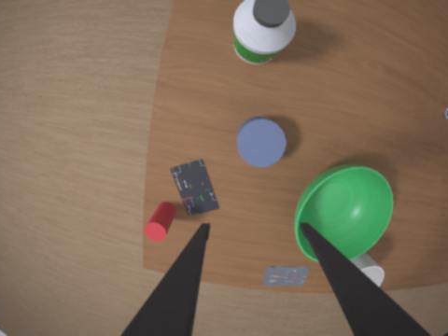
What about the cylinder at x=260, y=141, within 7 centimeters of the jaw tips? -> no
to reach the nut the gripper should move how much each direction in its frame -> right 39.0 centimeters, up 10.1 centimeters and forward 17.4 centimeters
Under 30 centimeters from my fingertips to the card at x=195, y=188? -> yes
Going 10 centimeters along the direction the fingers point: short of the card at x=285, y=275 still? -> yes
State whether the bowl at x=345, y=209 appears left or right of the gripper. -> right
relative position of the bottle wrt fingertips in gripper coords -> right 1.3 centimeters, up 14.7 centimeters and forward 6.7 centimeters
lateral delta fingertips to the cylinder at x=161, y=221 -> left 11.4 centimeters
